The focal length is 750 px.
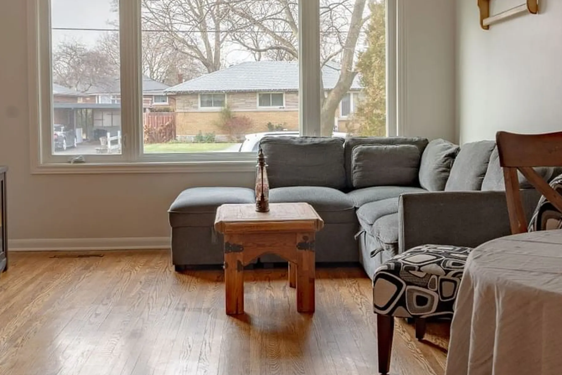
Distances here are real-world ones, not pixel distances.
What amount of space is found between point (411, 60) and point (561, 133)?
3639 millimetres

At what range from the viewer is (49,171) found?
5.71 metres

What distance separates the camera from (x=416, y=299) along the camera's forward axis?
295 centimetres

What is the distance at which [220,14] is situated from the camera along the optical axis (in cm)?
580

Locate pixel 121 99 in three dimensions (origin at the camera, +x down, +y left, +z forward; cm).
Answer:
(-68, 124, 581)

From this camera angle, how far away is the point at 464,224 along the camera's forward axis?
355 cm

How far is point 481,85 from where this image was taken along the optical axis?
5.10 meters

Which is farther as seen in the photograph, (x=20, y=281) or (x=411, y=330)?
(x=20, y=281)

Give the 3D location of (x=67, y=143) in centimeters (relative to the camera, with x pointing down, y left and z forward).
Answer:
(-35, 165, 584)

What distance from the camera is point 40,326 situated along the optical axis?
3.71 m

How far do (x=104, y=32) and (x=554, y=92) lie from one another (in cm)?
344

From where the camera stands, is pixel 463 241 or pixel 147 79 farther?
pixel 147 79

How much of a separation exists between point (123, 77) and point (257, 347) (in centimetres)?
309

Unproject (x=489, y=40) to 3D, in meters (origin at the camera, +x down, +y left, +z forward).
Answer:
(-0.97, -1.38, 4.89)

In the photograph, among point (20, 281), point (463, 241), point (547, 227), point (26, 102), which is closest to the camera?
point (547, 227)

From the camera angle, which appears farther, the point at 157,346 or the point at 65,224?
the point at 65,224

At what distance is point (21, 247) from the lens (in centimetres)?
575

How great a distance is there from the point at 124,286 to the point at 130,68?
197 cm

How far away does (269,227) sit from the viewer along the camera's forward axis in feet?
12.5

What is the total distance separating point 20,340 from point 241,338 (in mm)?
1011

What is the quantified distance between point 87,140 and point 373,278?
3.09m

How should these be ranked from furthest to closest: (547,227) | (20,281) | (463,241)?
(20,281) > (463,241) > (547,227)

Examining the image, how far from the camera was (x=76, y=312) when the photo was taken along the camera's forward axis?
13.0 ft
